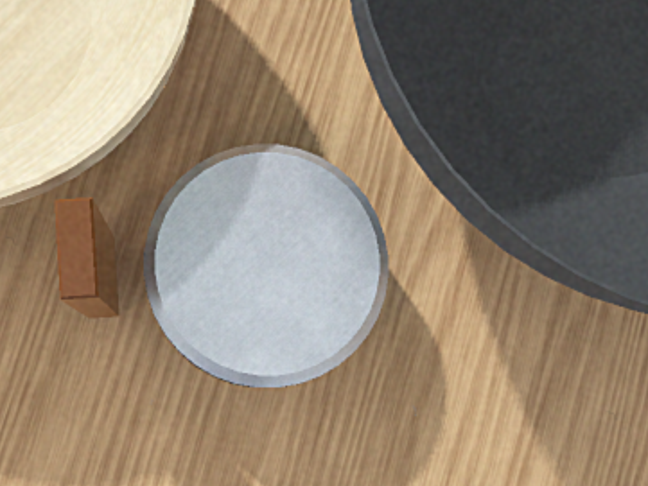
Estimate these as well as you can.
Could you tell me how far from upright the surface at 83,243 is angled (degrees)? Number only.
88
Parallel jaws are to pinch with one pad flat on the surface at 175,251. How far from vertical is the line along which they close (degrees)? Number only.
0
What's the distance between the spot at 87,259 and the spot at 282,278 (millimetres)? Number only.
72
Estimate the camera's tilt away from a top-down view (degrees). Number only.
12
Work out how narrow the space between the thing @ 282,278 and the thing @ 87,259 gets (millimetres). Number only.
11
